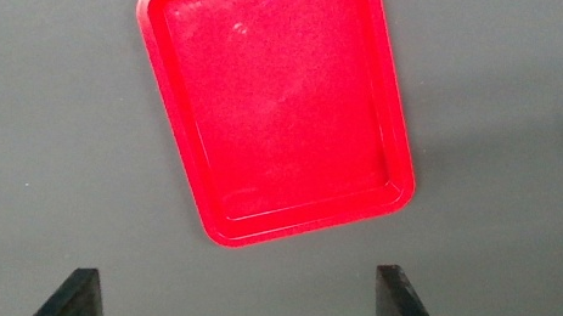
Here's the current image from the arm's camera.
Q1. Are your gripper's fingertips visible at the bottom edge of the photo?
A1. Yes, two dark fingertips show at the bottom edge.

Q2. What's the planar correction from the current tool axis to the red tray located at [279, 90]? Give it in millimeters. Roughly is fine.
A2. 20 millimetres to the right / 61 millimetres up

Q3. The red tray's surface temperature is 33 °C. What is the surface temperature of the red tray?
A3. 33 °C

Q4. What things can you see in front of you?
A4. A red tray on a grey surface, and two dark gripper tips.

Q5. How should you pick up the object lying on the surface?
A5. Grip it firmly by its raised rim and keep it level as you lift.

